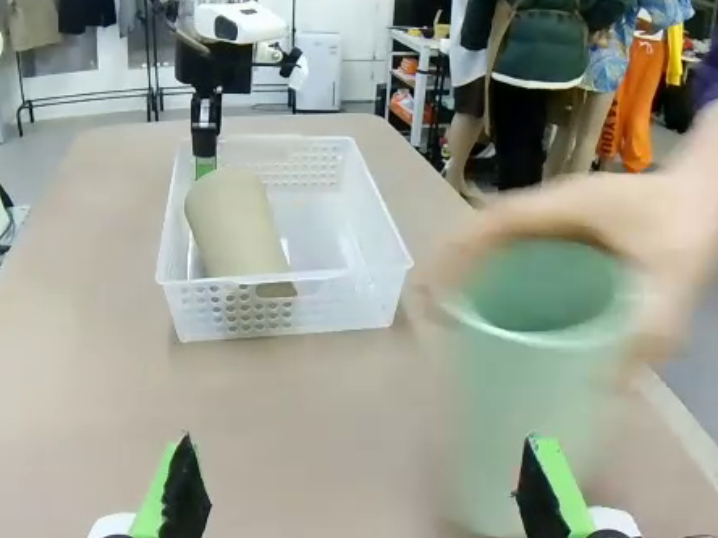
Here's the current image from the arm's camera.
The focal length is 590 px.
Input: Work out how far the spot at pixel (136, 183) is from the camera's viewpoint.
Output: ~0.79 metres.
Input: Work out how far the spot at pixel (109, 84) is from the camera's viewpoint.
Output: ~3.68 metres.
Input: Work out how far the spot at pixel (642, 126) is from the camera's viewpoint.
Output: ~2.67 metres.
